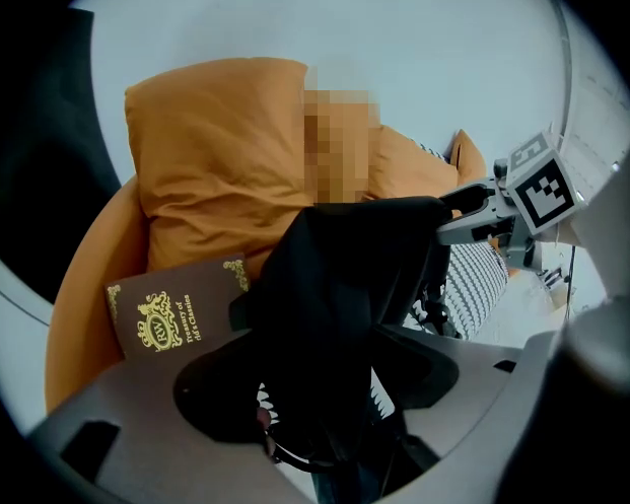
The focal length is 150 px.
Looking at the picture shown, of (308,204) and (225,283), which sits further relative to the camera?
(308,204)

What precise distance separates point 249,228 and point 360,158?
0.933 feet

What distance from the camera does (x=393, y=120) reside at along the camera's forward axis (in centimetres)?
38.3

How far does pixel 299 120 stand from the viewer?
0.240m

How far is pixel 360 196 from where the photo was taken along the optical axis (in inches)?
15.12

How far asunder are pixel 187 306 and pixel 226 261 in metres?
0.080

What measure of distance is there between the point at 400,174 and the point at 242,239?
0.408 m

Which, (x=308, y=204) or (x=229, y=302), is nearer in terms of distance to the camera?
(x=229, y=302)

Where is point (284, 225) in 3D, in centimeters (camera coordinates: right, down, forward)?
(-5.8, -5.1, 28.8)

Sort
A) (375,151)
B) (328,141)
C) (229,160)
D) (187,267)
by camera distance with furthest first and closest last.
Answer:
(375,151)
(328,141)
(229,160)
(187,267)

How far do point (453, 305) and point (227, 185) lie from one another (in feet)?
2.079

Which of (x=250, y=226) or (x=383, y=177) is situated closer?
(x=250, y=226)

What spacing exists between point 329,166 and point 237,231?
0.734 ft

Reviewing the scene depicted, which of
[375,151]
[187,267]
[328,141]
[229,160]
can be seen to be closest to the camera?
[187,267]

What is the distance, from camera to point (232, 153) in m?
0.206

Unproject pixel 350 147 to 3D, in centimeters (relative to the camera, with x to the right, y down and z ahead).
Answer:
(7.4, -22.3, 28.5)

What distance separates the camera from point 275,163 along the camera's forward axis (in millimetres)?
247

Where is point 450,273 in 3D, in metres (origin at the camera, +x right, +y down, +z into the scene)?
(0.463, 0.072, 0.415)

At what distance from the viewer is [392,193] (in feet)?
1.200

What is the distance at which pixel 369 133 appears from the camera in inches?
11.53

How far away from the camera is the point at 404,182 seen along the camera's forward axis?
36.0 centimetres

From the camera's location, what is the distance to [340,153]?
28.6 cm
